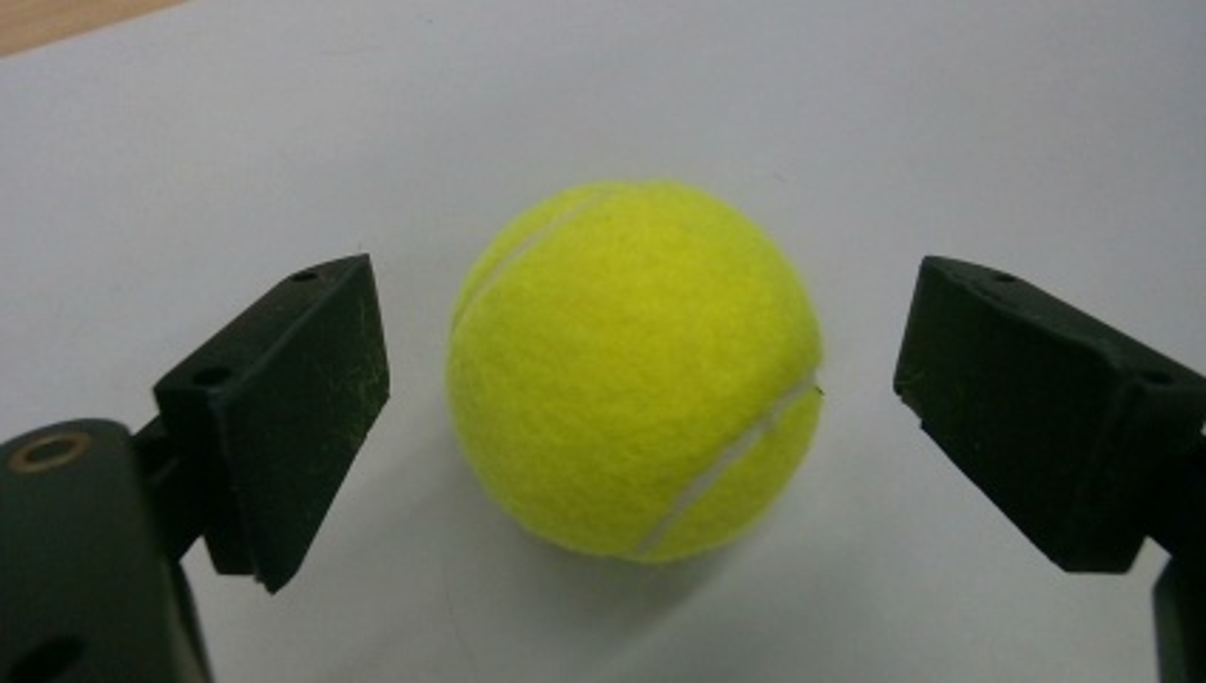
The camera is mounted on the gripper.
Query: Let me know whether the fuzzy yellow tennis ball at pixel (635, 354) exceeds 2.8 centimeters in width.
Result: yep
